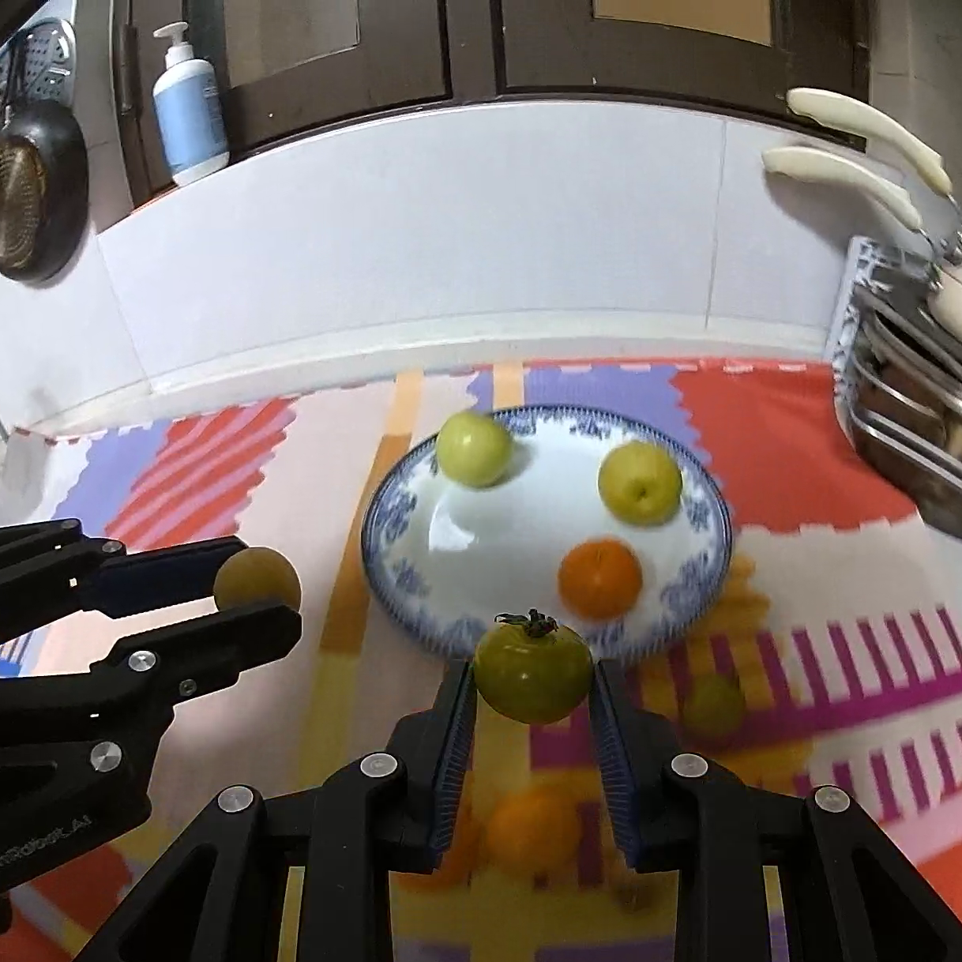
If the rule is 'grab the small green fruit seen at (715, 704) unless it is closer to the camera than the brown fruit seen at (257, 575)', should the small green fruit seen at (715, 704) be grabbed? Answer: yes
Which way do you tap the white tiled backsplash, right or left in this view, to close the gap between it and the small green fruit seen at (715, 704)? Answer: right
A lid slides in horizontally and hides the brown fruit seen at (257, 575) only after hiding the green tomato-like fruit seen at (534, 668). From which side of the image does it enter: left or right? Answer: right
Once the image is turned upside down by a half-turn rotation, is the white tiled backsplash on the right or left of the small green fruit seen at (715, 704)? Answer: right
Would the small green fruit seen at (715, 704) have a smaller row number than the white tiled backsplash in an image array where row 0 is the top? Answer: no
If you cropped rows off the top of the photo one at a time, which of the white tiled backsplash or the brown fruit seen at (257, 575) would disappear first? Answer: the white tiled backsplash
